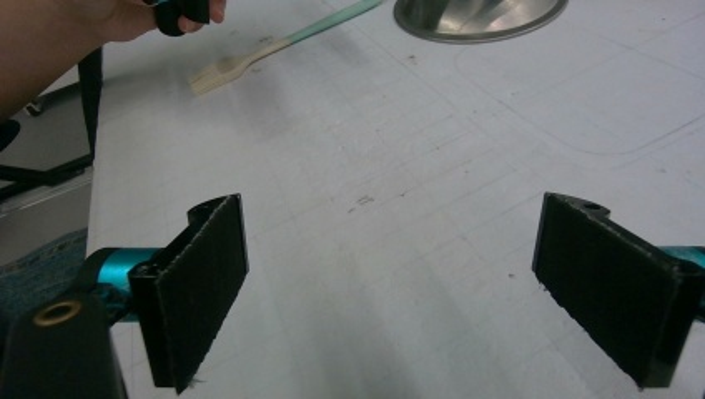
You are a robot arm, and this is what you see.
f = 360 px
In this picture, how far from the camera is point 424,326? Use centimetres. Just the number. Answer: 15.2
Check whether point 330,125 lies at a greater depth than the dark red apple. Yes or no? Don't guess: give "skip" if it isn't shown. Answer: skip
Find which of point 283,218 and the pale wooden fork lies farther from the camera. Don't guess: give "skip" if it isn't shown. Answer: pale wooden fork
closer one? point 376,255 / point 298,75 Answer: point 376,255
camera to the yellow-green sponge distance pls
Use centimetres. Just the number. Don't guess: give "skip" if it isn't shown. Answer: skip
